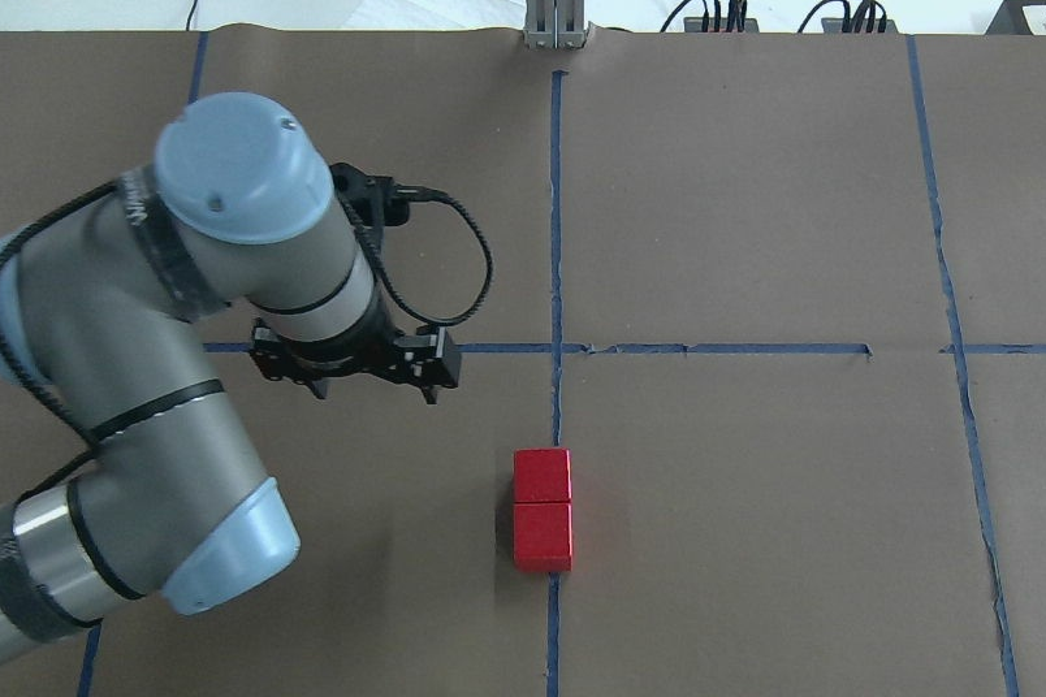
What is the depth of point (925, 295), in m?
0.931
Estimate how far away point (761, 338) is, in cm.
90.3
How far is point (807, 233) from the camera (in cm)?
94.4
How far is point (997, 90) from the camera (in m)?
1.018
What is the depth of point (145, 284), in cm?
46.2
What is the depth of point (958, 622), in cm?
80.1
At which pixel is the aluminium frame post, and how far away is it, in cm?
(552, 18), 99.2 cm
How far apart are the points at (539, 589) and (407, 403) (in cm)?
22.2
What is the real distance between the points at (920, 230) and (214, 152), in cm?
74.0
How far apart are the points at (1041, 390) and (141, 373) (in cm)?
79.8
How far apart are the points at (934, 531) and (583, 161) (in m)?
0.521
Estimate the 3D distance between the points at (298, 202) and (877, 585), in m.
0.598
